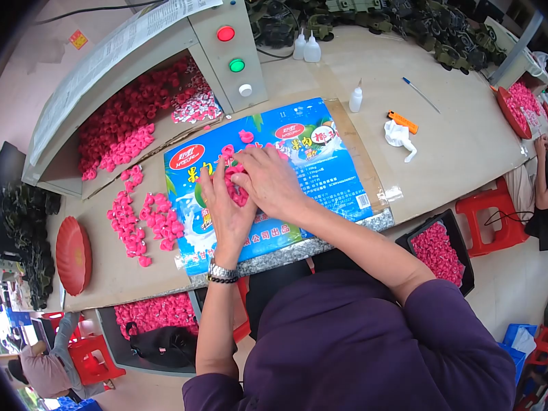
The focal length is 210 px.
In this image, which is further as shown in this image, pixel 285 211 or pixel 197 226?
pixel 197 226

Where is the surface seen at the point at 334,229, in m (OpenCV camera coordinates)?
(0.089, 0.035, 0.299)

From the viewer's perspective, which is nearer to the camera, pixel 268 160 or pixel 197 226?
pixel 268 160

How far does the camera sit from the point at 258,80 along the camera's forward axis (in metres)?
0.386

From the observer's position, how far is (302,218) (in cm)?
30.7

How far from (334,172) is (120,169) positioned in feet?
1.757

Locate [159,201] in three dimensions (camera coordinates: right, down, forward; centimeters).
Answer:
(-25.1, -1.1, 41.3)

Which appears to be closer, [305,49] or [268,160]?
[268,160]

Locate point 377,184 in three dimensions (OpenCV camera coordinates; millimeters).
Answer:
(206, -43, 387)

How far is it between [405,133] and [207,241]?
1.591ft

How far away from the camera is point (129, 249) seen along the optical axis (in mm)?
385

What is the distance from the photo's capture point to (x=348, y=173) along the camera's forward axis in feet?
1.305

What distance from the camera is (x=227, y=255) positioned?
1.086 feet

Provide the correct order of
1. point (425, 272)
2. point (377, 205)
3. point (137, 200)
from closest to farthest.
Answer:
1. point (425, 272)
2. point (377, 205)
3. point (137, 200)

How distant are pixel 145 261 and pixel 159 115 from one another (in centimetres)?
38.1

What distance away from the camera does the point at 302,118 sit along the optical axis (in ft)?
1.430

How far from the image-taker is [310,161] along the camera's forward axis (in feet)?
1.347

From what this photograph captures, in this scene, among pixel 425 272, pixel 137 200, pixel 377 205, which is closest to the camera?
pixel 425 272

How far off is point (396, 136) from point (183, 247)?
510 mm

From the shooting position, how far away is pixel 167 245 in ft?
1.279

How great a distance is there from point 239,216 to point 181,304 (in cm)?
42.4

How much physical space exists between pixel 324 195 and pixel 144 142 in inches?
17.79

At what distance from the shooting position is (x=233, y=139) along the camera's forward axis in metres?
0.445
